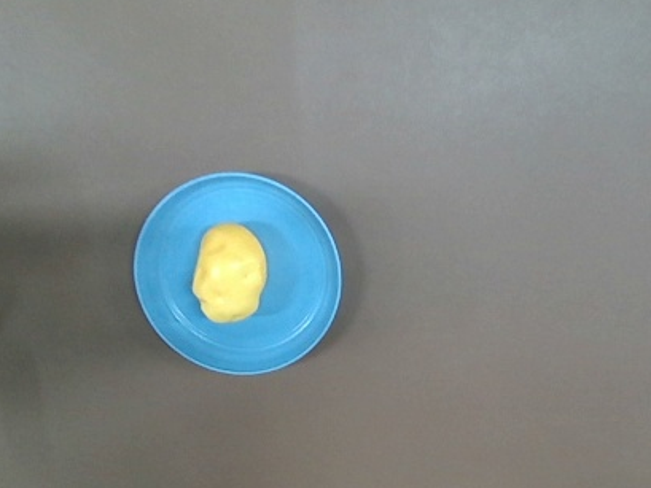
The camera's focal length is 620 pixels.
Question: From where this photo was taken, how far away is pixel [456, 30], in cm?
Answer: 55.8 centimeters

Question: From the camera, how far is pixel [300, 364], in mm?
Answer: 637 millimeters

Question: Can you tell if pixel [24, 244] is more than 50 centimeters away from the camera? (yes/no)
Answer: yes

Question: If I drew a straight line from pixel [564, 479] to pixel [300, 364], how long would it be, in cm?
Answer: 31.5 centimeters

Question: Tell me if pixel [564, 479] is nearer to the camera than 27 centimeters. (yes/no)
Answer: no

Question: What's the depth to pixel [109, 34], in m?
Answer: 0.591 meters

